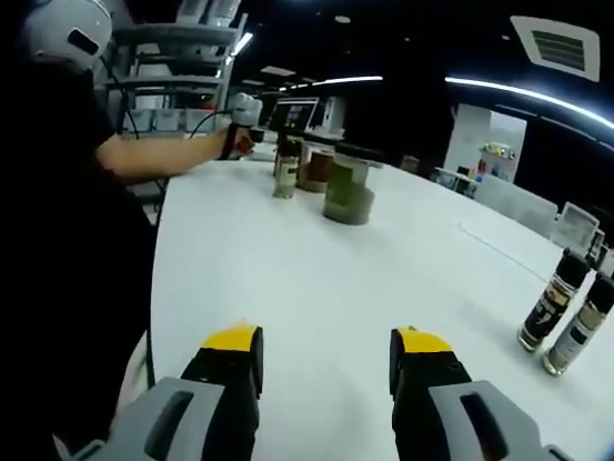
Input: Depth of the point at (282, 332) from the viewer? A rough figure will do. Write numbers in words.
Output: sixteen centimetres
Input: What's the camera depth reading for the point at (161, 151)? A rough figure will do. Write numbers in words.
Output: forty centimetres
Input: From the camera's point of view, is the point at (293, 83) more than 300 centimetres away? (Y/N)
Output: Y
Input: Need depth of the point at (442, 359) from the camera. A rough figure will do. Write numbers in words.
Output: seven centimetres
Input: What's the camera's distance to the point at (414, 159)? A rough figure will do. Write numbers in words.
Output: four hundred ninety-three centimetres
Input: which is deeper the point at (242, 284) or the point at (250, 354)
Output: the point at (242, 284)
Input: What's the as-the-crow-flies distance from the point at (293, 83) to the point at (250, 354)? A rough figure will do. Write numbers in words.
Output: six hundred twenty-six centimetres
